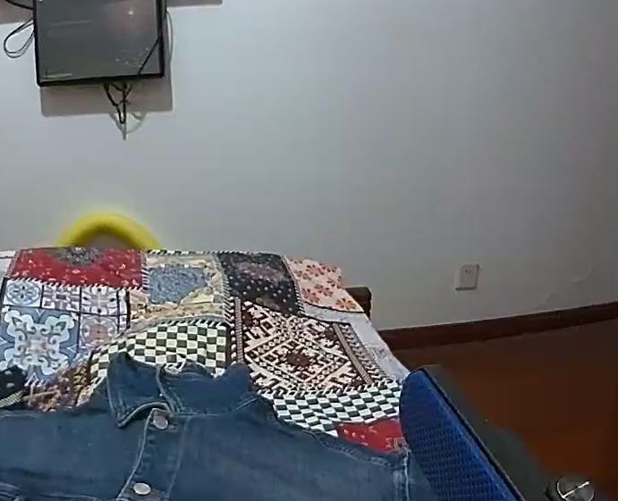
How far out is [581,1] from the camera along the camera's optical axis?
1765 mm

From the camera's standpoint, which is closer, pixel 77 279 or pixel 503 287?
pixel 77 279

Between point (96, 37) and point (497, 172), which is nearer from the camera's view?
point (96, 37)

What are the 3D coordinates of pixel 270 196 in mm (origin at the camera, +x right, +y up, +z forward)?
(-122, 173, 1746)

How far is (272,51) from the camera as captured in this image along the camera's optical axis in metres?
1.609

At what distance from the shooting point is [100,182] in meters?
1.625

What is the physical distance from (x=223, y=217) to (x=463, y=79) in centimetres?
93.9

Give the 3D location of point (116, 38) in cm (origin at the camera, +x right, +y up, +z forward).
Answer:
(-53.5, 61.7, 143.2)

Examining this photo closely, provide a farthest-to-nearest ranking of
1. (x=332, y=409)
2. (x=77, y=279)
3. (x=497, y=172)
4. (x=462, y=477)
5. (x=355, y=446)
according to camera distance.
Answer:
(x=497, y=172)
(x=77, y=279)
(x=332, y=409)
(x=355, y=446)
(x=462, y=477)

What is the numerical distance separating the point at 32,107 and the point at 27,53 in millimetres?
177

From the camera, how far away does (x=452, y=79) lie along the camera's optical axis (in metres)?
1.751

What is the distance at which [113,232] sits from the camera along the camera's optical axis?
166.5 cm

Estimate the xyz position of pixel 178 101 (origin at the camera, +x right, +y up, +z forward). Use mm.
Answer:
(-388, 457, 1598)

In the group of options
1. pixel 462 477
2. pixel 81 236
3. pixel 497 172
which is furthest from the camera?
pixel 497 172

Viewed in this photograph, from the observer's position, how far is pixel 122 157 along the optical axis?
1615mm

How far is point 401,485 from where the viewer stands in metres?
0.495

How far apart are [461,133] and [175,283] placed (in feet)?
4.078

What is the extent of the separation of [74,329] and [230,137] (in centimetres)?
98.3

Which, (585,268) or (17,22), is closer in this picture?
(17,22)

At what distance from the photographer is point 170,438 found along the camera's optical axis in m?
0.542

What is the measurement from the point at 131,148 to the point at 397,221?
91.2 cm

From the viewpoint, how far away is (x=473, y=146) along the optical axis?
183.5 centimetres

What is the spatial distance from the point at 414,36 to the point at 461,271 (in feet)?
2.732
